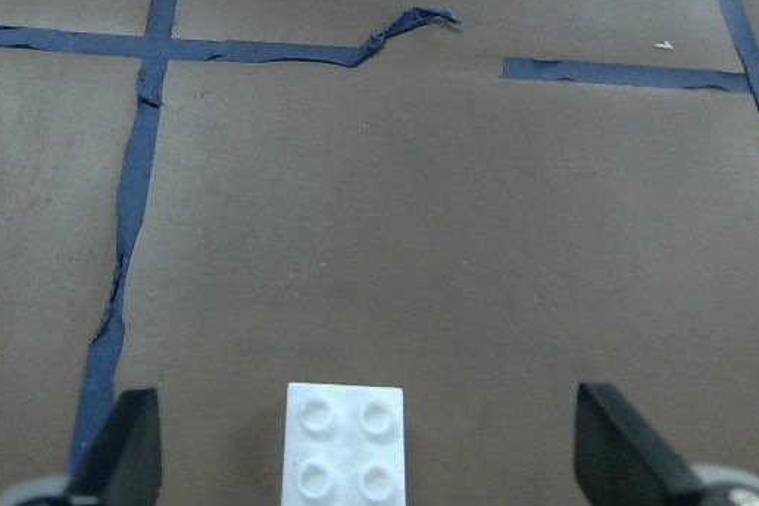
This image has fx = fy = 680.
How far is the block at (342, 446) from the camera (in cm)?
18.0
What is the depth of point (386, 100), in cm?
25.7
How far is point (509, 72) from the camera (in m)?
0.267
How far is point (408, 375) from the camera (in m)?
0.209
